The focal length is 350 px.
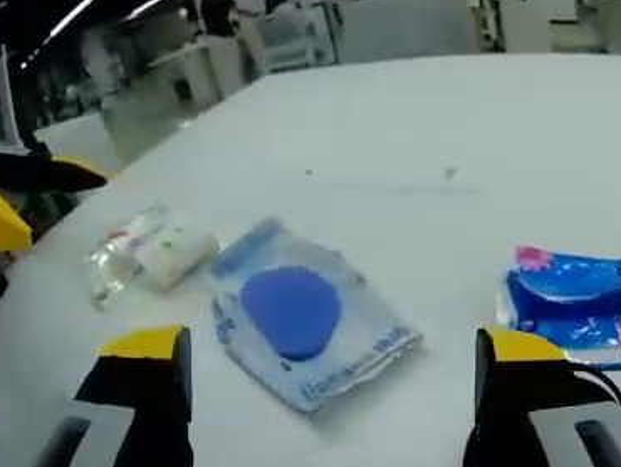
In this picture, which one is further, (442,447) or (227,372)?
(227,372)

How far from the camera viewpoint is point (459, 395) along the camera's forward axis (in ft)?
0.690

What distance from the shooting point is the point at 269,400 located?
9.82 inches

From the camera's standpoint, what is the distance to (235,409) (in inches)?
9.79

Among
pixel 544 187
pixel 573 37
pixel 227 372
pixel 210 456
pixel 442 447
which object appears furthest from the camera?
pixel 573 37

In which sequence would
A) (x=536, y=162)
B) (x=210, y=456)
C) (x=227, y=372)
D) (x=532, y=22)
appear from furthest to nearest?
(x=532, y=22) → (x=536, y=162) → (x=227, y=372) → (x=210, y=456)

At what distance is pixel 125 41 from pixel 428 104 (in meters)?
5.359

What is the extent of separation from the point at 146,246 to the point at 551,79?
2.446 ft

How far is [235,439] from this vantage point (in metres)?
0.227

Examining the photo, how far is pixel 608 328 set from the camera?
7.31 inches

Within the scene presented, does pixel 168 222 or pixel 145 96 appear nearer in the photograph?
pixel 168 222

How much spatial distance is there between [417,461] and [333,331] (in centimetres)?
12.4

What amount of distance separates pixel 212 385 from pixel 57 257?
17.25 inches

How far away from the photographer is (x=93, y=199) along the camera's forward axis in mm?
668

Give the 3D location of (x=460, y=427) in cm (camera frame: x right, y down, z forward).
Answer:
(9.3, 13.1, 19.2)

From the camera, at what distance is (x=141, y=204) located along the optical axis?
0.580 m

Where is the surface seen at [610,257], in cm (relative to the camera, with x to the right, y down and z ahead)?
(26.4, 3.6, 23.4)

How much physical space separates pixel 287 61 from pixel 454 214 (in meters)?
2.896

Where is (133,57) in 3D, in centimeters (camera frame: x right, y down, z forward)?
(-272.6, -251.4, 439.2)

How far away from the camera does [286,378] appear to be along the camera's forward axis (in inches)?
9.69

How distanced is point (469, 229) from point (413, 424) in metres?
0.200

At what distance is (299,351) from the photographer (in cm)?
26.6

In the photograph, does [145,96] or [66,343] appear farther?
[145,96]
